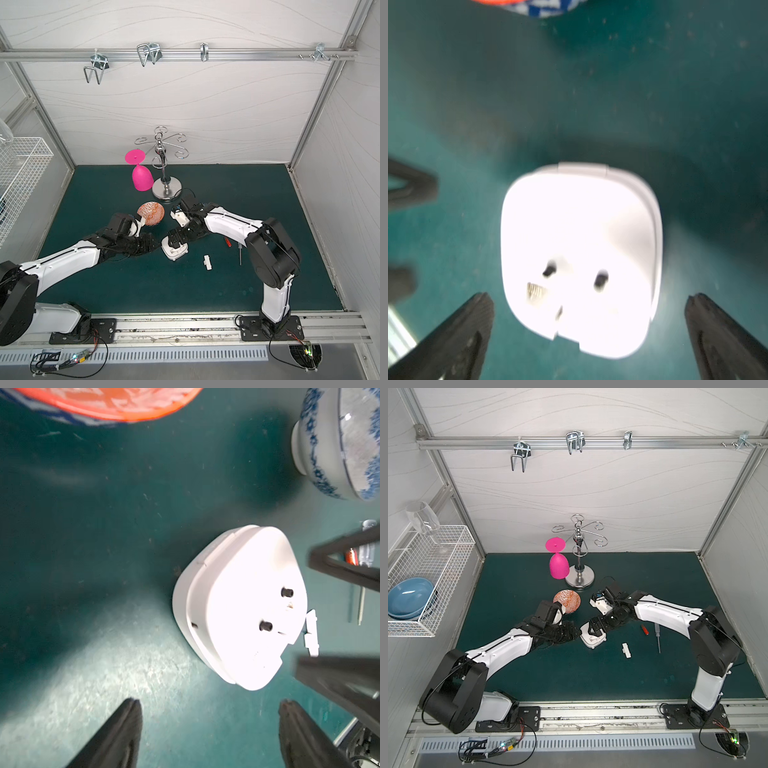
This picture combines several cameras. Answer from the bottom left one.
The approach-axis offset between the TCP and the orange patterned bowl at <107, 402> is 0.027 m.
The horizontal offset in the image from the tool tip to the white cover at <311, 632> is 0.115 m right.
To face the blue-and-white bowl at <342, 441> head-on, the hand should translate 0.089 m right and 0.100 m up.
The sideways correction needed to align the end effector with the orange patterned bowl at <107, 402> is 0.033 m left.
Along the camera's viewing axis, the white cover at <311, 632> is 0.258 m out.
